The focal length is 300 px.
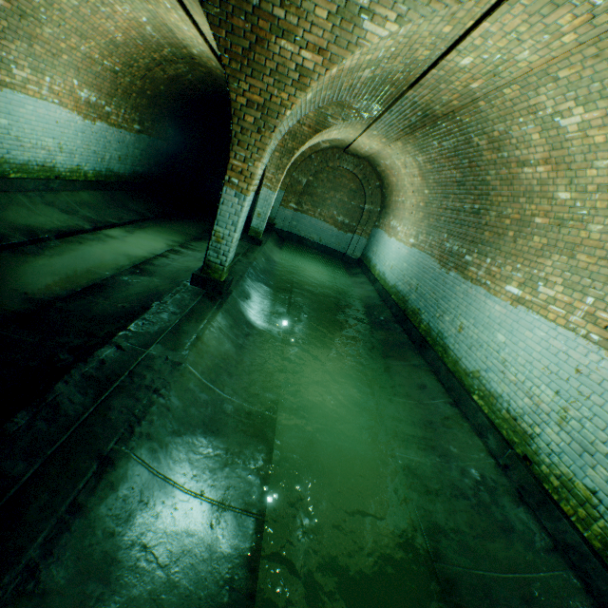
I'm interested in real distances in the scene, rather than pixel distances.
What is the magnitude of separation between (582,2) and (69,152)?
977cm

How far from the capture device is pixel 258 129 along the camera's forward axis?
457 centimetres

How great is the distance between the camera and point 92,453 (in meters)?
2.23

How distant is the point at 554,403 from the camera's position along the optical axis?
147 inches

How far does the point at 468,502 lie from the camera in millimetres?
3568

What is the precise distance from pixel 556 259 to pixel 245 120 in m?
4.91

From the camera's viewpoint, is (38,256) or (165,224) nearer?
(38,256)

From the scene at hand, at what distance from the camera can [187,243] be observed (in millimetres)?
8773

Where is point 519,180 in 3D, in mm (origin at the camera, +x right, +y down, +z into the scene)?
(3473, -2001, 4906)

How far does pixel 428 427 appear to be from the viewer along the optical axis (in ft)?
15.3

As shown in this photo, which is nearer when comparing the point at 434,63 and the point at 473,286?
the point at 434,63

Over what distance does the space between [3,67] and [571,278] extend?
9863 mm

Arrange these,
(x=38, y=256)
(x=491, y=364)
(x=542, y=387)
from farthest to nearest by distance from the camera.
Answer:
(x=38, y=256)
(x=491, y=364)
(x=542, y=387)

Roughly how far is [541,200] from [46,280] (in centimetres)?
771

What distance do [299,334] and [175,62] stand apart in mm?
8751

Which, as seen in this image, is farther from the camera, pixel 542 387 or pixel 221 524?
pixel 542 387

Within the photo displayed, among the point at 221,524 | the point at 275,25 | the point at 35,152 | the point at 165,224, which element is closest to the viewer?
the point at 221,524

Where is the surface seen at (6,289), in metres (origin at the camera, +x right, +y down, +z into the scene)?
(-4.17, -0.21, 4.25)

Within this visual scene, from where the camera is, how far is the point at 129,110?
9.25 m

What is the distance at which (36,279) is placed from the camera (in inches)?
186

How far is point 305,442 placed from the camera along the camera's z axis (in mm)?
3760

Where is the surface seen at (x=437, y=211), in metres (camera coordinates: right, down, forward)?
(3.60, -2.50, 8.20)

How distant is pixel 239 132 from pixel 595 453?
5.96m
